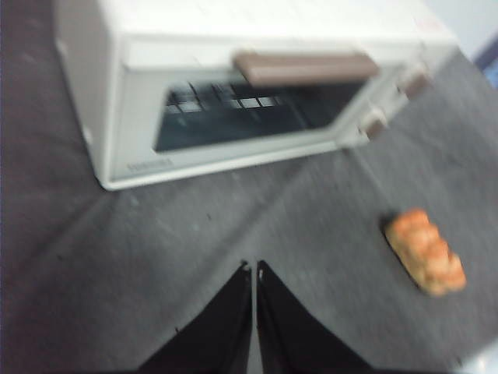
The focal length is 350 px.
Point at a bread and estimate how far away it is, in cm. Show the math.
Location: (428, 259)
Opposite edges: (406, 269), (445, 241)
Size in pixels = √((445 − 406)² + (269 − 241)²) = 48 px
Actual size ≈ 5.7 cm
Distance = focal length × actual size ÷ size in pixels = 350 × 5.7 ÷ 48 = 41.6 cm
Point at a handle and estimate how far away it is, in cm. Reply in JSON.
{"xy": [261, 69], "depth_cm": 24.1}
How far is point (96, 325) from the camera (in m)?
0.29
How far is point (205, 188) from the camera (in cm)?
40.9
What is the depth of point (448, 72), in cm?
82.2
